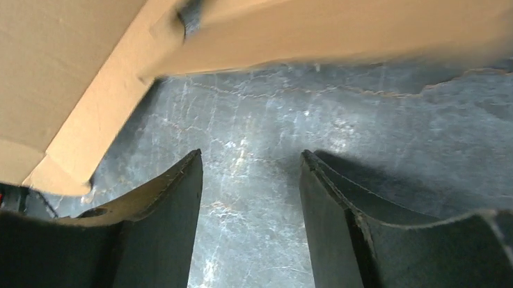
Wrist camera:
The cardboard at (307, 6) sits 3.3 in from the gripper's fingertips.
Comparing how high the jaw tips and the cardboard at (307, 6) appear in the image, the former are lower.
